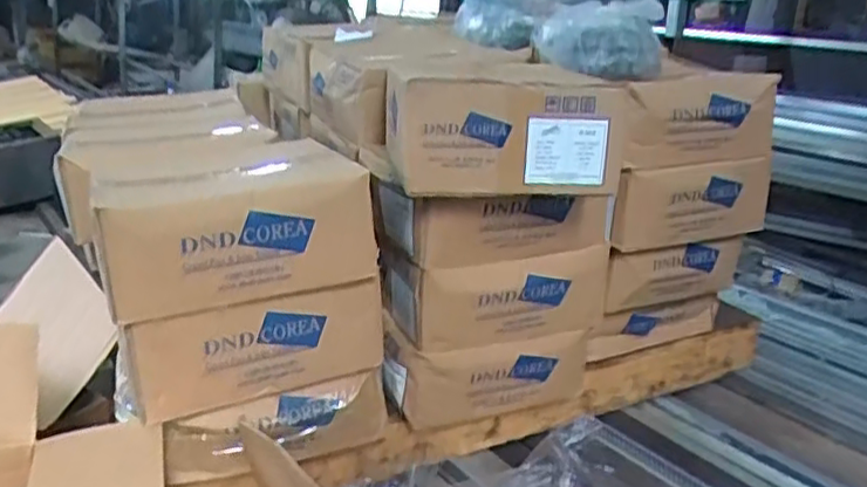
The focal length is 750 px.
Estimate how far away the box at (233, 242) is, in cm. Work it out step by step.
Opposite edges: (95, 249), (371, 204)
True span ≈ 35.3 cm
Span in the image = sqrt((371 - 95)^2 + (249 - 204)^2) = 280 px
Distance = focal length * true span / span in the image = 750 * 35.3 / 280 = 94.6 cm
